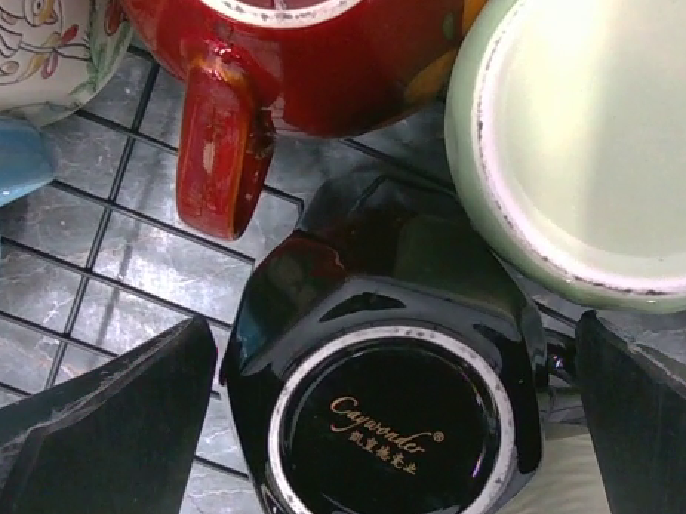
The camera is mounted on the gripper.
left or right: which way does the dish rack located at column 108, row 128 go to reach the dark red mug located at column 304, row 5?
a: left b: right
b: right
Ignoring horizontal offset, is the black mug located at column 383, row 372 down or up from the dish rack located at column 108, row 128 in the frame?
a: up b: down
b: down
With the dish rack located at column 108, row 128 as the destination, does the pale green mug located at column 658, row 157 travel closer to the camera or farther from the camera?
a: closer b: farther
b: farther
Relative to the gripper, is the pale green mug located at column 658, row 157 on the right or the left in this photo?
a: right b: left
a: right
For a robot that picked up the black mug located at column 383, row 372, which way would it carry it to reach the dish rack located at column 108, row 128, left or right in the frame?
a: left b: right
a: left
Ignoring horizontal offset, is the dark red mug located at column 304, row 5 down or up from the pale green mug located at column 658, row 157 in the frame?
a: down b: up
b: up
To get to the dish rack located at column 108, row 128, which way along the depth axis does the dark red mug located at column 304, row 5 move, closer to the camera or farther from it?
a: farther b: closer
a: farther
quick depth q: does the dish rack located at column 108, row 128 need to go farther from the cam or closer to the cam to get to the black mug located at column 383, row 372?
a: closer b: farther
a: closer
